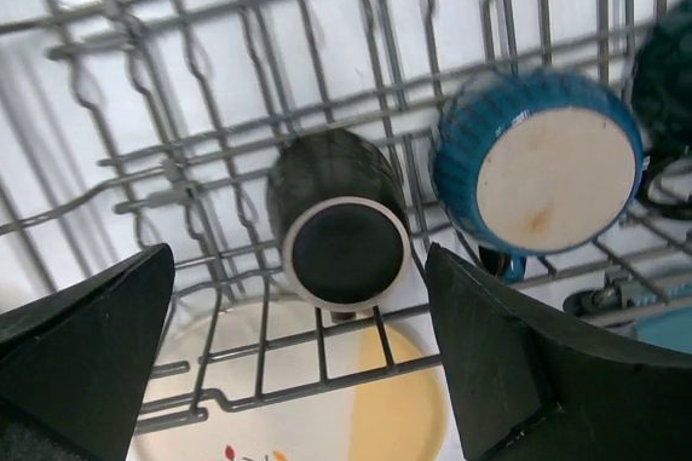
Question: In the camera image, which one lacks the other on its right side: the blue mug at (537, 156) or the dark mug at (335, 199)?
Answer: The blue mug.

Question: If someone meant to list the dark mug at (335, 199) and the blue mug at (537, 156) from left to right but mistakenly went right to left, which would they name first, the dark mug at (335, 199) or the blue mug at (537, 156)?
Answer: The blue mug.

